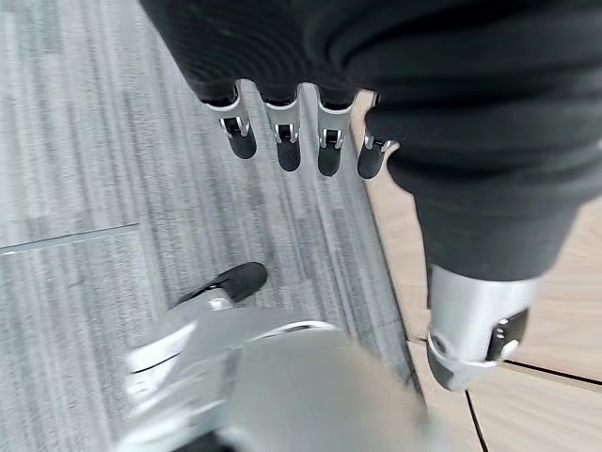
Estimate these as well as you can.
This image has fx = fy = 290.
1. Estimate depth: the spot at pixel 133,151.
584mm.
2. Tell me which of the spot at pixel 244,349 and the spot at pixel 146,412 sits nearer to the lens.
The spot at pixel 146,412.
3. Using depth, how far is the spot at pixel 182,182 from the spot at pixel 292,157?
486mm.
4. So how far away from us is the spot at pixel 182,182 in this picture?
602mm.
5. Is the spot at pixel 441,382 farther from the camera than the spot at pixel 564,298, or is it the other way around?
The spot at pixel 564,298.
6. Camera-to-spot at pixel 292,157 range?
185mm.
